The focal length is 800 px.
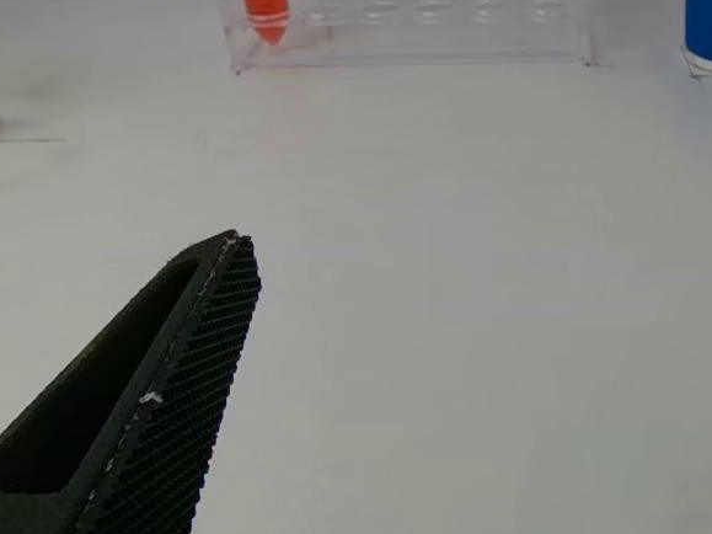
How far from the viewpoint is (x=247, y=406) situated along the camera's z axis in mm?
303

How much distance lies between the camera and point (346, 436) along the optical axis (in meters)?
0.284

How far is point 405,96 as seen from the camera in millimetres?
495

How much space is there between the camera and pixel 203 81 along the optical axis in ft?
1.780

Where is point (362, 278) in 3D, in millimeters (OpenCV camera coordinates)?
(4, 5, 355)

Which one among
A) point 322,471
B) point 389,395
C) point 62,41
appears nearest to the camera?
point 322,471

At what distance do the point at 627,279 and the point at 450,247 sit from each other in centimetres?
8.2

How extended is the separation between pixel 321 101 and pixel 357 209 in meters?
0.126

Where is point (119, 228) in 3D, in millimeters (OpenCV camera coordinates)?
(-111, -18, 413)

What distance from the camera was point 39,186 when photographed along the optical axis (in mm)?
454

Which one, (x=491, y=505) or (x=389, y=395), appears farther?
(x=389, y=395)

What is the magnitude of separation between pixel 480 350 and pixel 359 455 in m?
0.065

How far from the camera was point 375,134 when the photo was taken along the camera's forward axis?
458mm

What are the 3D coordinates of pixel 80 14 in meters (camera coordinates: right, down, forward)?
(-0.210, -0.197, 0.675)

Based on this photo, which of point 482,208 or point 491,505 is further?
point 482,208

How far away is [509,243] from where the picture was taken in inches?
14.22

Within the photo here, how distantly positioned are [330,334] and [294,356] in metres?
0.017

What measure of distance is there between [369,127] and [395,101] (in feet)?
0.113

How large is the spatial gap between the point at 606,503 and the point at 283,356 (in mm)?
138

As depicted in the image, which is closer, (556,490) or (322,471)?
(556,490)

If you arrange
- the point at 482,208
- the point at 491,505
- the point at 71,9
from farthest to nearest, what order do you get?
the point at 71,9, the point at 482,208, the point at 491,505

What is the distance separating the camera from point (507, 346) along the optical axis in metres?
0.308

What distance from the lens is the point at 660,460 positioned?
9.98 inches
